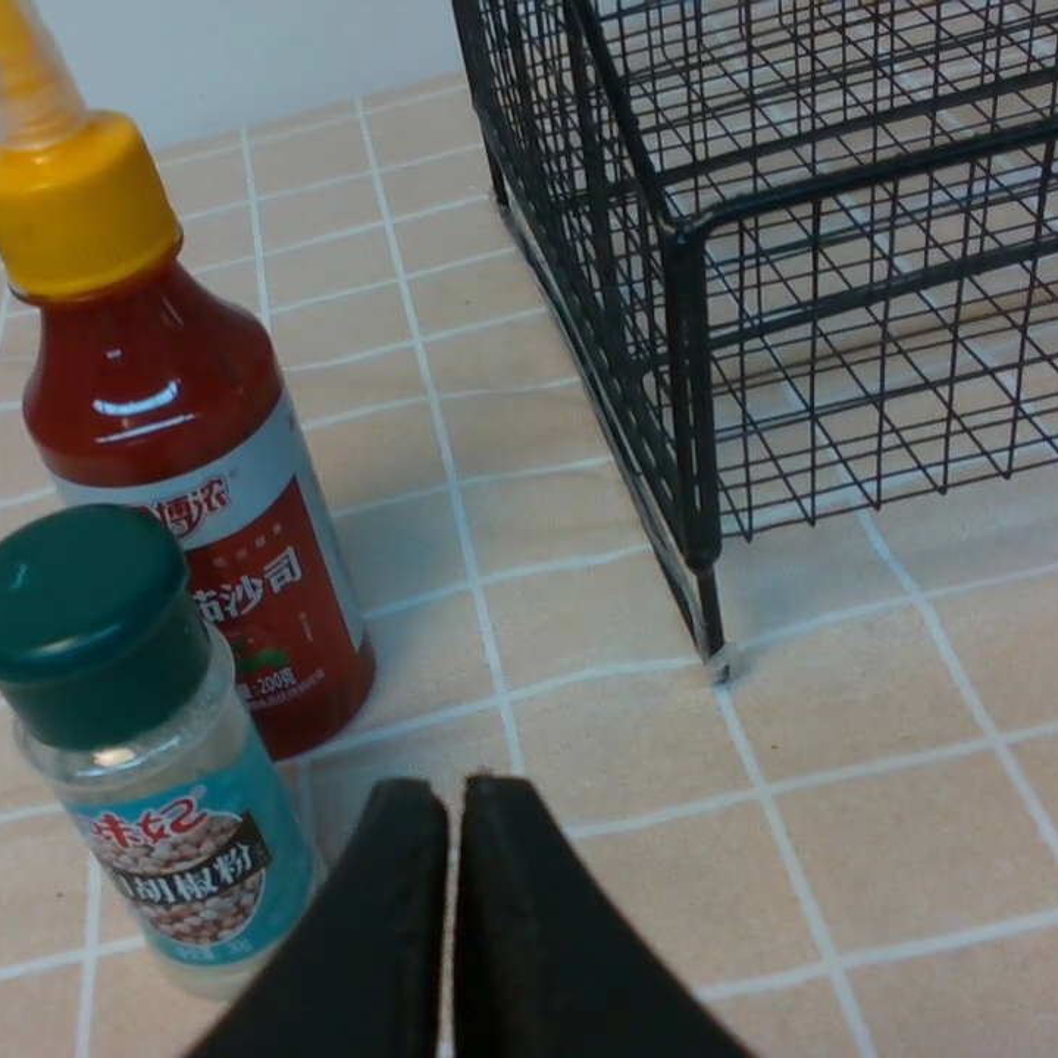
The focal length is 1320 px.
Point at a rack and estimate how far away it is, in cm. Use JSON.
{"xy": [938, 237], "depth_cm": 39.4}
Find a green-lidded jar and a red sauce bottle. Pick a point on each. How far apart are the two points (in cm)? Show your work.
Green-lidded jar: pixel (75, 626), depth ~ 19.4 cm
Red sauce bottle: pixel (160, 413), depth ~ 23.8 cm
Gap across the image ~ 3.6 cm
Depth gap = 23.8 - 19.4 = 4.4 cm
Straight-line distance = sqrt(gap across the image**2 + depth gap**2) = sqrt(3.6**2 + 4.4**2) = 5.7 cm
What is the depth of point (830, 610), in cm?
29.8
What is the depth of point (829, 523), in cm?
31.8
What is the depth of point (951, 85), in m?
0.456
